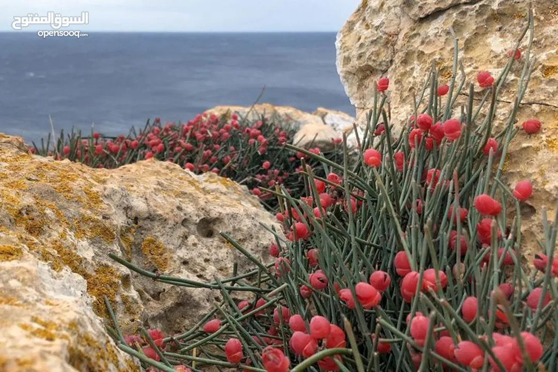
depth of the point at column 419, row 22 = 1150 mm
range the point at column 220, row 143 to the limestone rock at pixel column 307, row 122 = 690 mm
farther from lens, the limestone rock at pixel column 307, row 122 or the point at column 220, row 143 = the limestone rock at pixel column 307, row 122
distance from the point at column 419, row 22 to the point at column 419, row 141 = 254 mm
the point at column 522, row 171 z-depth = 975 mm
